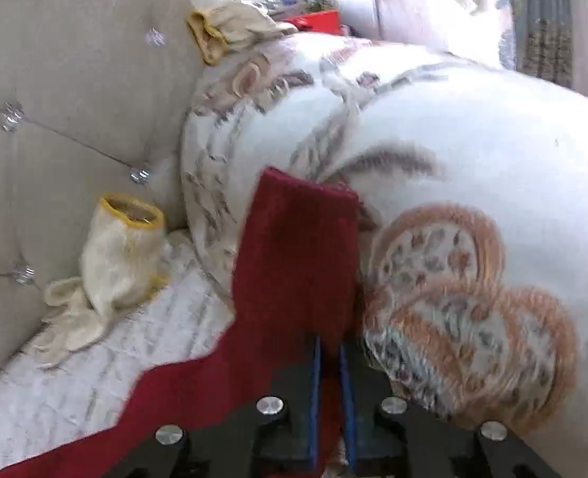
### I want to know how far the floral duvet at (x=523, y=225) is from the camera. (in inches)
2.9 inches

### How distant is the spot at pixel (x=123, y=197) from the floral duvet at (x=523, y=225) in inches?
10.7 inches

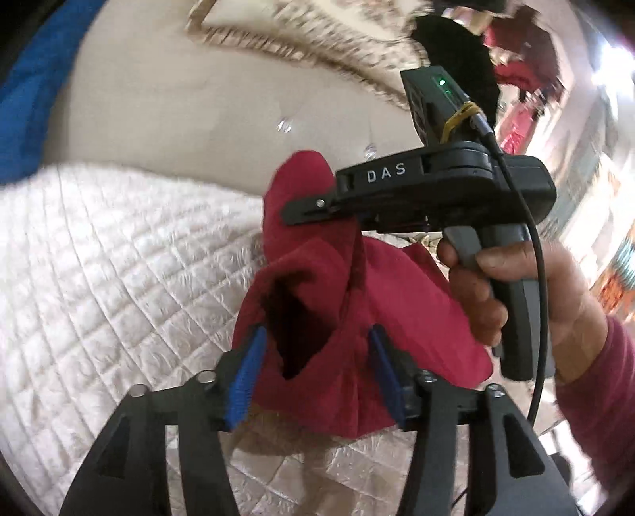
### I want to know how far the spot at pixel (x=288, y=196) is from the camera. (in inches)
6.1 inches

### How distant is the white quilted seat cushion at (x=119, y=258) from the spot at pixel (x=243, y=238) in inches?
5.9 inches

